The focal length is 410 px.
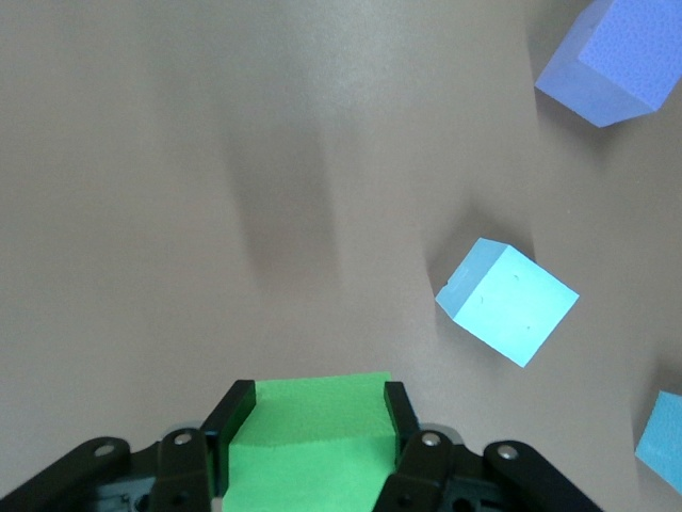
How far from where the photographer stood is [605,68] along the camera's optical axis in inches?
9.81

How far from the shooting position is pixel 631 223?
1.053 ft

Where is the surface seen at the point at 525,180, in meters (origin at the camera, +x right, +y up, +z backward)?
(0.140, 0.062, -0.318)

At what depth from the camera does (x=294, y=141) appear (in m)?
0.32

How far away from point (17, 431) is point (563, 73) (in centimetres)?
51.4

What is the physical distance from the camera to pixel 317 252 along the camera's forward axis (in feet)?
1.08

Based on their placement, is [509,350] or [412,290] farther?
[412,290]

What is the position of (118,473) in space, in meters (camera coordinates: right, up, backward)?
(-0.058, -0.054, -0.105)

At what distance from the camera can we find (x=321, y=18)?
0.30 m

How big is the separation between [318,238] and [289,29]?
15.7cm

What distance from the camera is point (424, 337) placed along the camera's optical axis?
337 millimetres

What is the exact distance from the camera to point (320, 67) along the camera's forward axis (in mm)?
309

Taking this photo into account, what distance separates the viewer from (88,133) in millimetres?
318

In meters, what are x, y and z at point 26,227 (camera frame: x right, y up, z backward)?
(-0.256, 0.027, -0.329)

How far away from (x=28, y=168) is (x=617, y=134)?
0.46 metres

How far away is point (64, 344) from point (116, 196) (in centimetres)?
13.3

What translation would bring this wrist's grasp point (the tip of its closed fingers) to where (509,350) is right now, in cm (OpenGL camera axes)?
(12.2, 0.2, -11.2)

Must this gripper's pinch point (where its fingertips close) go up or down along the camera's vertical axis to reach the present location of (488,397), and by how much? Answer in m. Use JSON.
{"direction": "down", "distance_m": 0.052}

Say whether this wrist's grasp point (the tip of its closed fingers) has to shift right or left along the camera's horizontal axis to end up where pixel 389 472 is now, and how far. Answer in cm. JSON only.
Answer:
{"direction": "right", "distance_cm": 2.4}

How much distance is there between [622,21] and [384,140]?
162 mm

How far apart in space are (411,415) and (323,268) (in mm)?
207

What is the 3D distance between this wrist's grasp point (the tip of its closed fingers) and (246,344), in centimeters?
19.0

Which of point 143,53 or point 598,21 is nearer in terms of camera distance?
point 598,21

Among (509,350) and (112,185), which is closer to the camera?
(509,350)

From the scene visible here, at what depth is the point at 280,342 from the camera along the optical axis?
1.115ft
